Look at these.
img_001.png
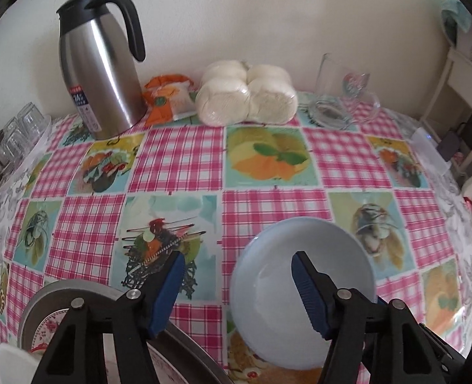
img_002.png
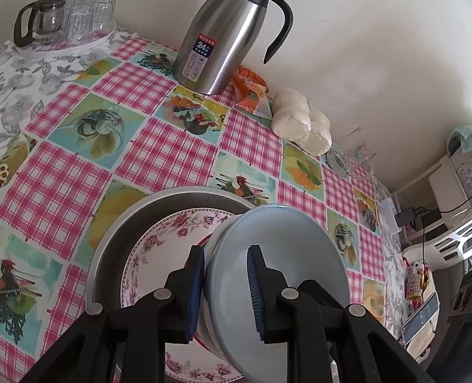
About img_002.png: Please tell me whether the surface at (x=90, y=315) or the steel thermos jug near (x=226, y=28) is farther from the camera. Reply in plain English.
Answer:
My answer is the steel thermos jug near (x=226, y=28).
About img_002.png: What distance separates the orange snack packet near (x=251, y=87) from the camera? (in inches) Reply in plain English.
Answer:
It's roughly 17.1 in from the lens.
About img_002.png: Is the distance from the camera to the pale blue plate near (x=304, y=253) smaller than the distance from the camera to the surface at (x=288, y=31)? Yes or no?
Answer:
yes
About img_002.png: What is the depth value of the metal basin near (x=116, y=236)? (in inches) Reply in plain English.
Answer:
About 6.7 in.
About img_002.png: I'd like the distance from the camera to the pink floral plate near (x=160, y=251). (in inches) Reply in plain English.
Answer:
The camera is 8.0 in from the pink floral plate near (x=160, y=251).
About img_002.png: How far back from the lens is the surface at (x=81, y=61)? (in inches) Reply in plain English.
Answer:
Approximately 12.2 in.
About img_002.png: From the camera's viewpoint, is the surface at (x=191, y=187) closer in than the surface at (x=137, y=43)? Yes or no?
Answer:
yes
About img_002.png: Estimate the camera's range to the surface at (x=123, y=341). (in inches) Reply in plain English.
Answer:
2.4 in from the camera.
